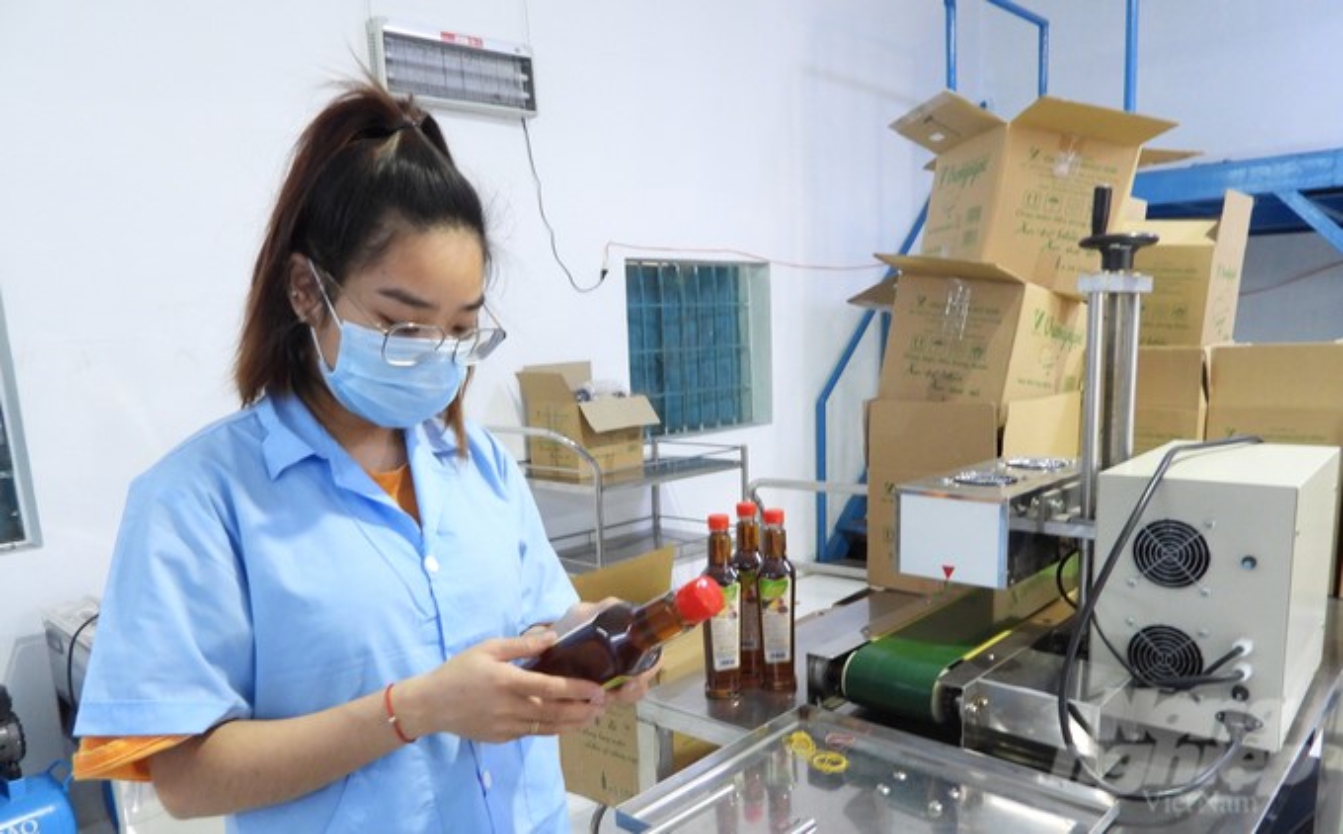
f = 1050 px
- the cardboard box at x=1024, y=180 real-world length: 46 cm
- width (the brown glass bottle at x=629, y=635): 7 cm
- the brown glass bottle at x=629, y=635 depth (from camera): 95 cm
- the white machine housing at x=1221, y=582 physical width: 26 cm
